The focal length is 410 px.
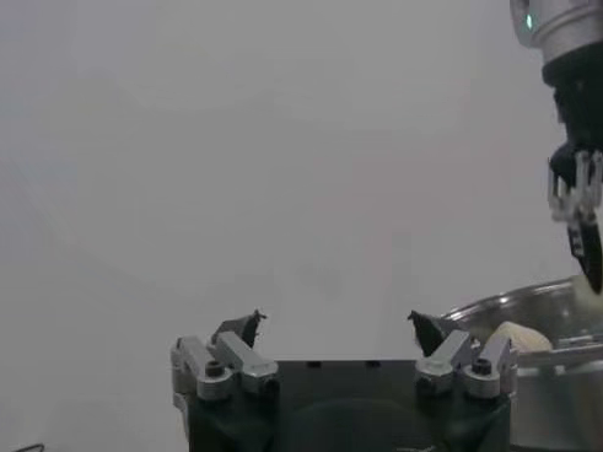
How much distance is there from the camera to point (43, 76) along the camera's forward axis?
66.7 cm

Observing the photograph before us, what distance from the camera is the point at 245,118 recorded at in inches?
26.32

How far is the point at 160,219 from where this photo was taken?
25.99 inches

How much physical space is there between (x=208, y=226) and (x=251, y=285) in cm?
11.8

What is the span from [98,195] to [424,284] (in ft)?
1.798

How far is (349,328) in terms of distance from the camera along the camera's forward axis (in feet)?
2.146

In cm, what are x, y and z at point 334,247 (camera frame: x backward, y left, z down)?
(-66.0, -5.5, 3.5)

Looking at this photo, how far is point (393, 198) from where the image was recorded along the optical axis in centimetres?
66.4

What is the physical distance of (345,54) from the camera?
0.675m

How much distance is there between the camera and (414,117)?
26.38 inches

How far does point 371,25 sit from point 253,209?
0.369 meters

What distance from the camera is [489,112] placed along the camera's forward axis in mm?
670

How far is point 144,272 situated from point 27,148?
275 mm

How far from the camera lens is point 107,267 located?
65.7 cm

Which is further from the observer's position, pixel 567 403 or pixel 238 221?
pixel 238 221

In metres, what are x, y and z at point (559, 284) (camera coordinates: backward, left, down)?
(-0.501, -0.329, 0.074)

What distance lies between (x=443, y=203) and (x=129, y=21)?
0.600 m

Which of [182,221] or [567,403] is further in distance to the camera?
[182,221]

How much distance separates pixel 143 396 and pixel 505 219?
25.90 inches

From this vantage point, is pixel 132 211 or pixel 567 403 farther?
pixel 132 211

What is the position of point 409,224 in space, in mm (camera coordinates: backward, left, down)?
(-662, -179, -3)
